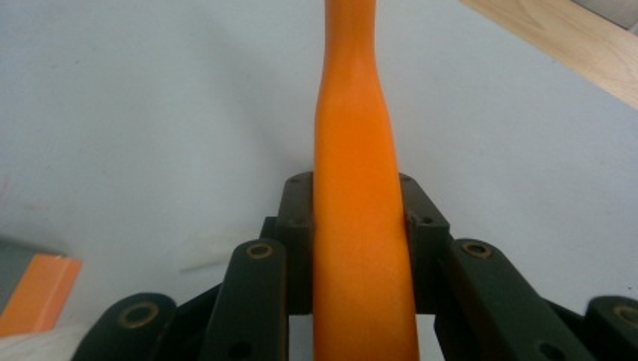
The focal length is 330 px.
**what depth is the grip at (x=357, y=248) at
A rough figure will do.**
The grip at (x=357, y=248) sits about 3 inches away.

**Estimate the distance between the camera and pixel (x=629, y=134). A rough figure will do.**
Approximately 7 inches.

**how far away is pixel (x=279, y=35) from the camera in this shot
A rough figure will do.**
About 8 inches from the camera.

**Work out how far pixel (x=24, y=145) is from the camera's viewpoint. A rough figure will do.**
Close to 6 inches.

**What's the camera depth reading for pixel (x=569, y=184)? A rough figure will do.**
Depth: 6 inches.

**Can you estimate how far pixel (x=525, y=53) is from the grip at (x=357, y=248)? A rough figure will do.**
8 inches or so.

**So how far away from us is pixel (x=306, y=212) in this picture? A rough figure will do.**
Pixel (x=306, y=212) sits about 3 inches away.

